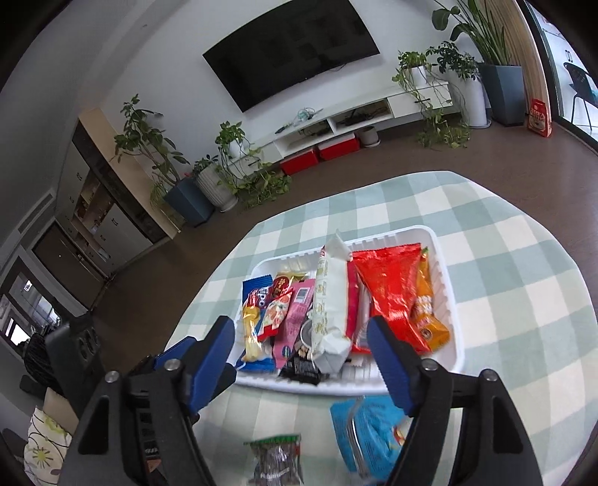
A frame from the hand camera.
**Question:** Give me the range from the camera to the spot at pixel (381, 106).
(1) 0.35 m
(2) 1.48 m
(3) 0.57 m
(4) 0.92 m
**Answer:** 2

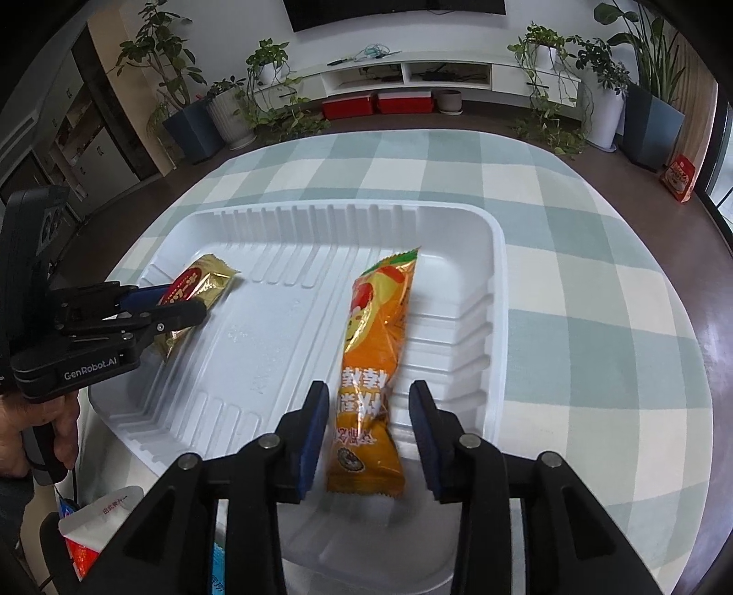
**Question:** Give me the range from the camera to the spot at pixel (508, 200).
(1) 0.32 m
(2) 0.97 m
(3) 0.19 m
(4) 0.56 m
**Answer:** 3

